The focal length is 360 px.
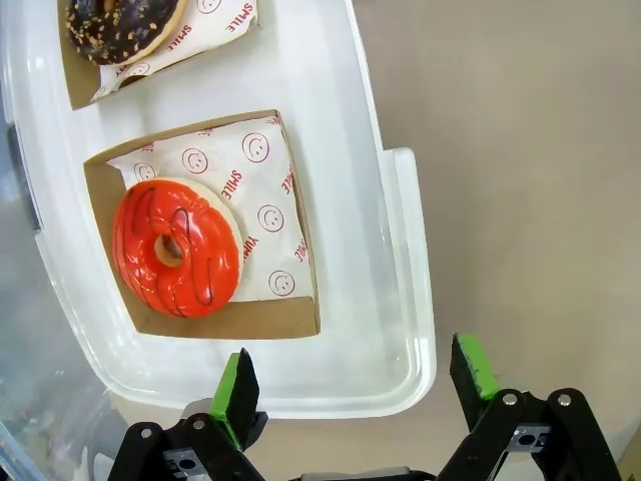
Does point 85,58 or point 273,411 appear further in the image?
point 273,411

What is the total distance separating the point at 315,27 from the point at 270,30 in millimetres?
26

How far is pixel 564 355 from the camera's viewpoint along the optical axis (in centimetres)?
23.1

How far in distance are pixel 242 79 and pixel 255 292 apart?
13.6 centimetres

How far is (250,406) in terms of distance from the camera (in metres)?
0.123

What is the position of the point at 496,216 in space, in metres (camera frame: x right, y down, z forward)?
(0.108, -0.018, 0.205)

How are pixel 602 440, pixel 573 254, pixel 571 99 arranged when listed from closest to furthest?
pixel 602 440
pixel 571 99
pixel 573 254

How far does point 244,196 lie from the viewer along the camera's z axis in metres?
0.221

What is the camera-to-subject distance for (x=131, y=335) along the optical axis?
0.284 m

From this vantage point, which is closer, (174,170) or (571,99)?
(571,99)

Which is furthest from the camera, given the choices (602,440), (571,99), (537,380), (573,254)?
(537,380)

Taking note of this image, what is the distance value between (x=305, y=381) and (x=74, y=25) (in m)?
0.293

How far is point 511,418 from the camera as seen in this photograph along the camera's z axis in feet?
0.267

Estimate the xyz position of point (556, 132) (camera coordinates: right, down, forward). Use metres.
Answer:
(0.143, -0.069, 0.180)

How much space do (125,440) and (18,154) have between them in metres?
0.289

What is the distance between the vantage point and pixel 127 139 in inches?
8.72

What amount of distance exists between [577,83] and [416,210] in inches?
5.35

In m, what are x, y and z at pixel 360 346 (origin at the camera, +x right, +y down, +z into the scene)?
(0.027, 0.068, 0.239)

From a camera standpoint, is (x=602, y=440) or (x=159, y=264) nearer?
(x=602, y=440)

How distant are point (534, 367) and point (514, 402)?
19.4 centimetres

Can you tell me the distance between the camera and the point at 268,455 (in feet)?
1.054

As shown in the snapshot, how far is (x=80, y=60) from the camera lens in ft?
0.600

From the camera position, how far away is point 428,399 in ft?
0.861
